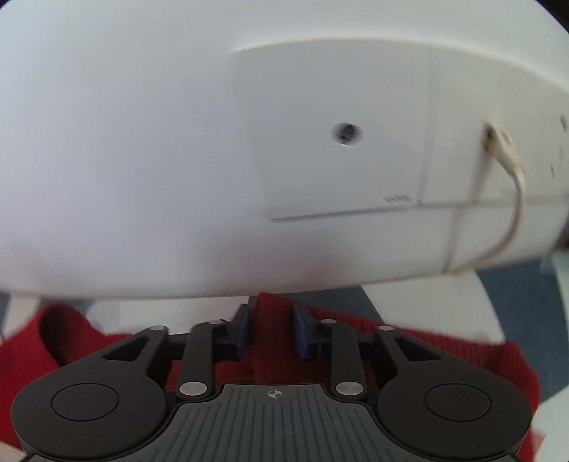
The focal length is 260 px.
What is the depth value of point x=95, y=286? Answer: It's 21 cm away.
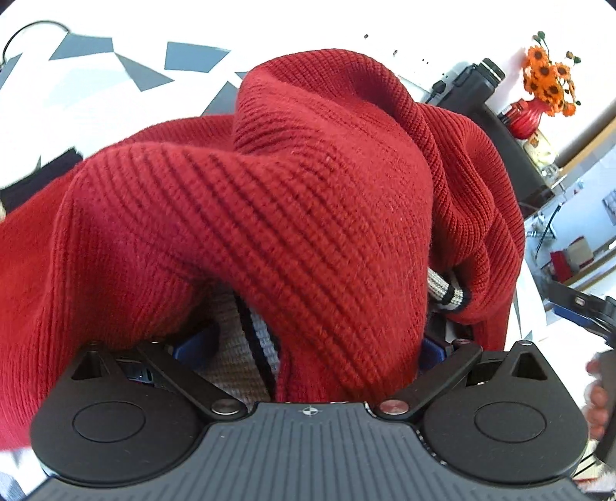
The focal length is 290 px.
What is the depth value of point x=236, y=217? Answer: It's 7 cm away.
